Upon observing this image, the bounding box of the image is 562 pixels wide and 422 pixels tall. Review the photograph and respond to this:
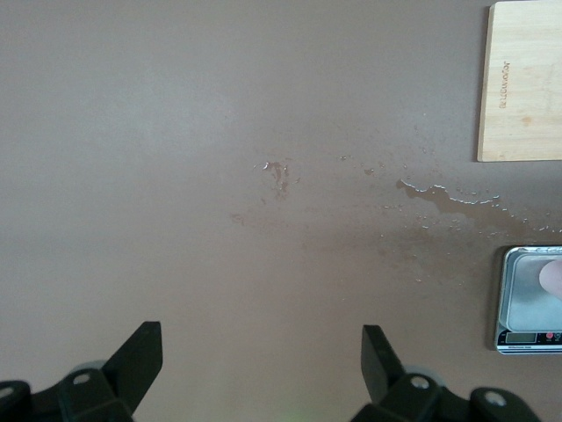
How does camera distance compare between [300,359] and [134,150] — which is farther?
[300,359]

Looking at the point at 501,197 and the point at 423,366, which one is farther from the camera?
the point at 423,366

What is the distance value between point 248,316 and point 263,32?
19.10 inches

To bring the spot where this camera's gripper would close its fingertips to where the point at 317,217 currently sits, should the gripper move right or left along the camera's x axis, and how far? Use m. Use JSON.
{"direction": "right", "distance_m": 0.068}

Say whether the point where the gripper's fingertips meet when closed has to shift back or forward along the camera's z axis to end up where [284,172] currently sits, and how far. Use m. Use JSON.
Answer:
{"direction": "forward", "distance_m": 0.410}

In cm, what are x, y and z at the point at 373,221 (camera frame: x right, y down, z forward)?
(15.6, 1.2, 59.0)

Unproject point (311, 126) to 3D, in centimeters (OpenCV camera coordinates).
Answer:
(4.5, -14.6, 56.0)

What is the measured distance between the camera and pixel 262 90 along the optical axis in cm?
54.9

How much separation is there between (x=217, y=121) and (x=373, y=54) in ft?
0.893

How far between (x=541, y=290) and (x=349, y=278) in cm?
32.1

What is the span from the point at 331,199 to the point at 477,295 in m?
0.323

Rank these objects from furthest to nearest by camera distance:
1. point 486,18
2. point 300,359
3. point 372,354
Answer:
point 300,359 → point 486,18 → point 372,354

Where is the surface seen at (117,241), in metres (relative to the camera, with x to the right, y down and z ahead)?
(-0.295, 0.047, 0.599)

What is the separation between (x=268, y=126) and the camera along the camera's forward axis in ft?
1.838

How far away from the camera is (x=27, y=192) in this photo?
0.582 metres

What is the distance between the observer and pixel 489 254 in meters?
0.600

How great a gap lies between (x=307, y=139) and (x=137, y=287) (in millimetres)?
402

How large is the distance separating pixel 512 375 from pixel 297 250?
1.585 feet

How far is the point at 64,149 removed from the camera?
1.864 ft

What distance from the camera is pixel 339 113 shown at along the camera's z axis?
55.6 cm

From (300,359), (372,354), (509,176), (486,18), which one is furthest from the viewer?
(300,359)

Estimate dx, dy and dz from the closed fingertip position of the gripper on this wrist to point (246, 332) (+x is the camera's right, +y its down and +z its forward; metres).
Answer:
(-0.059, 0.157, 0.467)

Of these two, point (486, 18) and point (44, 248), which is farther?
point (44, 248)

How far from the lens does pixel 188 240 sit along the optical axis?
59.9 centimetres

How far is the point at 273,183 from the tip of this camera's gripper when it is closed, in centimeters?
43.0

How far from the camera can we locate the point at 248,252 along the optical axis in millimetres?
602

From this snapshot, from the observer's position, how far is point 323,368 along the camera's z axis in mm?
645
